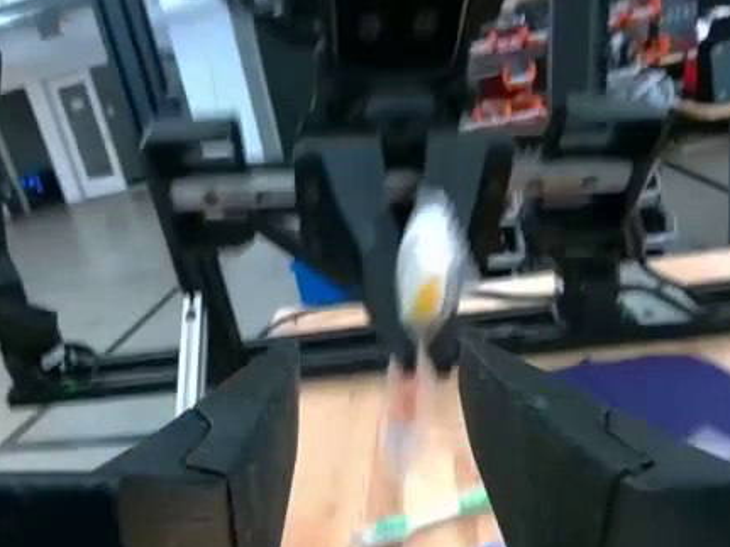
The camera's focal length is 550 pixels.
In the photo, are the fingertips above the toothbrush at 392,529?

Yes.

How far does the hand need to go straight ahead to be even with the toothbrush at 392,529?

Approximately 17.3 centimeters.

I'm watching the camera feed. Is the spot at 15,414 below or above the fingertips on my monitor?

Below.

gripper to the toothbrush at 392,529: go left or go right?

Right.

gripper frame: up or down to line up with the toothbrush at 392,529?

Down.

